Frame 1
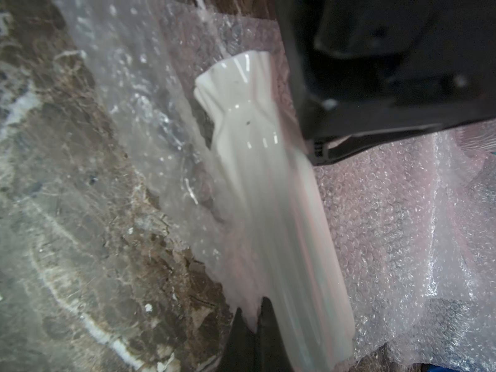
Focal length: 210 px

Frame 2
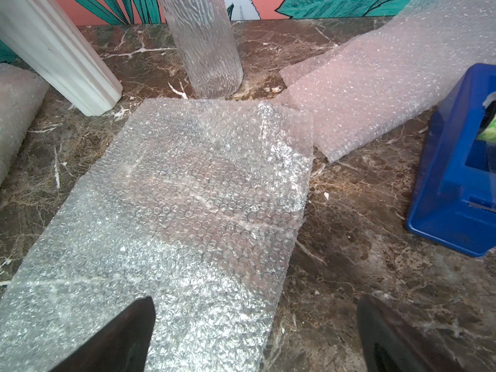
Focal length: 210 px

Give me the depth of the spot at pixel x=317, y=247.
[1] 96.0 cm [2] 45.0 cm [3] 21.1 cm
3

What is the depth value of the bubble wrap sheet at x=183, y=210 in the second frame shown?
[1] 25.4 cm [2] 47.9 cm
1

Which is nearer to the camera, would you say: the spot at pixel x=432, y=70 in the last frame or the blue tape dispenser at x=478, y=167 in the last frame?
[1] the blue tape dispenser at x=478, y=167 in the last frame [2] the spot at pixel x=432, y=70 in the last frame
1

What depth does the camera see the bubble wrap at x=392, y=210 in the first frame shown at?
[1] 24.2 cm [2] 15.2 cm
1

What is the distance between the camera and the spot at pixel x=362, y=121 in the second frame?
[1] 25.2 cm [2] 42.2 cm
1

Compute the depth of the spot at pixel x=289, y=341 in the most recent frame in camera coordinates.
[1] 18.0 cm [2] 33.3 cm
1

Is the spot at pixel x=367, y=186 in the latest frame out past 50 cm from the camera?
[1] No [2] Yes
1

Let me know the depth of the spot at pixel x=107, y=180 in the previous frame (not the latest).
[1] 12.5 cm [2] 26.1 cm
1

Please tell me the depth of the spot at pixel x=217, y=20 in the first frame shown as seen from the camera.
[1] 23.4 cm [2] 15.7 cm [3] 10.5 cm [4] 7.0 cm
2

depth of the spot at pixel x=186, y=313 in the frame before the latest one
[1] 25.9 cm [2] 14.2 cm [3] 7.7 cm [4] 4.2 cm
2

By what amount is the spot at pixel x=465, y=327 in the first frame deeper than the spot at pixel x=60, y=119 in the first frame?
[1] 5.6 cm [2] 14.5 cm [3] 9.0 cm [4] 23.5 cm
2

